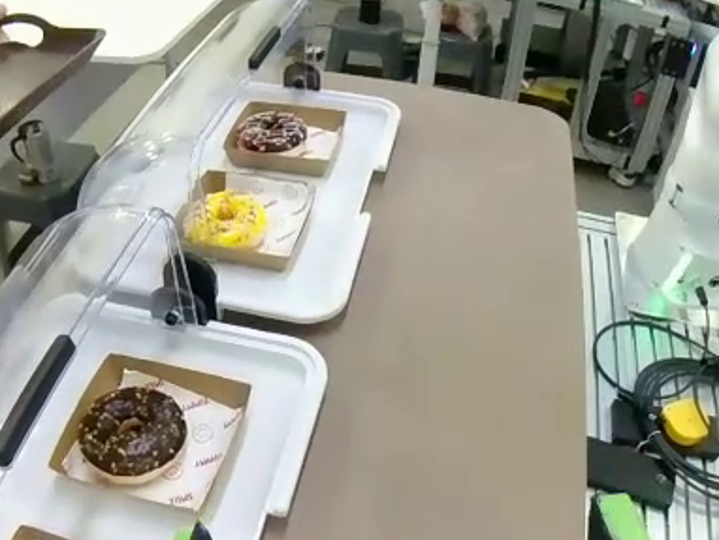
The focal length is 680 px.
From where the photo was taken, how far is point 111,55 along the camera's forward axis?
1140 millimetres

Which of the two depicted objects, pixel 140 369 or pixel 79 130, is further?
pixel 79 130

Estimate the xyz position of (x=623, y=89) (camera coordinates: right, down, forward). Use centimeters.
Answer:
(108.8, -75.7, 261.8)

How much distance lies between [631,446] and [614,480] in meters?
0.062

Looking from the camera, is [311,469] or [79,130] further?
[79,130]

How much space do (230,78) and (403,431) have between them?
1.253ft

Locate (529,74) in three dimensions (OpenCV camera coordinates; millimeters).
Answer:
(705, -818, 2706)

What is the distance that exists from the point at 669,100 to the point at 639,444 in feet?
6.285

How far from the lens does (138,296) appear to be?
2.183 ft

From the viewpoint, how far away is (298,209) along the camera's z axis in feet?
2.597

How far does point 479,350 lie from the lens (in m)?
0.676

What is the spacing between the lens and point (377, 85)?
1065 mm

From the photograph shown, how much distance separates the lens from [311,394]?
593 mm

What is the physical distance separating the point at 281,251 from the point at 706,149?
0.569m

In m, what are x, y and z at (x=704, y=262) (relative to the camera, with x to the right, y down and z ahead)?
(0.499, -0.018, 0.902)

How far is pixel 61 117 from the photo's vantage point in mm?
2506

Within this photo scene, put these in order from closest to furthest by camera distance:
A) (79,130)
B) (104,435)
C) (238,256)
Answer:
(104,435) → (238,256) → (79,130)

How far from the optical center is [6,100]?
1.910 feet

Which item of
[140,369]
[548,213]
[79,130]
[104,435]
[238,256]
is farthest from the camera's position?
[79,130]

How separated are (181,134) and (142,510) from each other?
12.85 inches

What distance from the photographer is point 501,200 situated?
33.99 inches

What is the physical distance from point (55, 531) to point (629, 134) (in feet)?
8.256

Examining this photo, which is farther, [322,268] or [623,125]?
[623,125]
